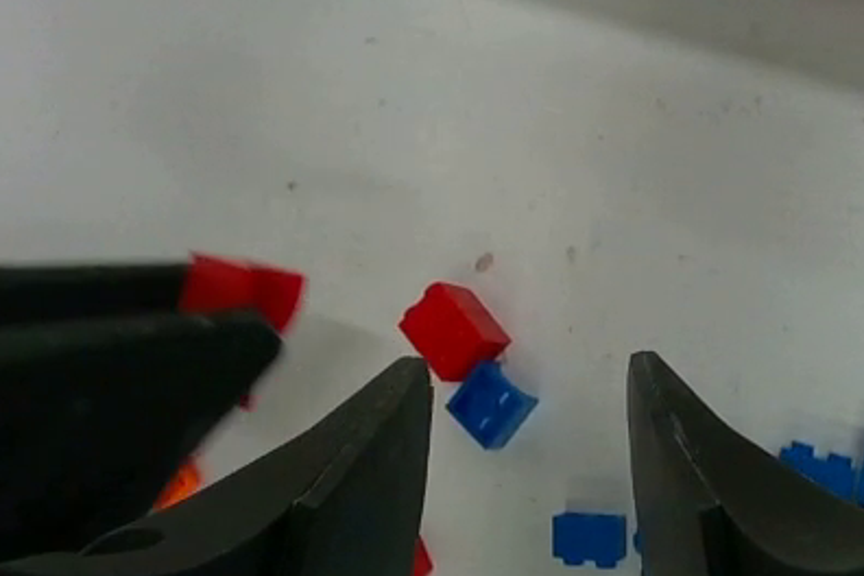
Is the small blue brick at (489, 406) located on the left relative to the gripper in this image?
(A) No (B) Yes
B
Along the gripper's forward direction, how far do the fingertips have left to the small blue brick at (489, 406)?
0.027 metres.
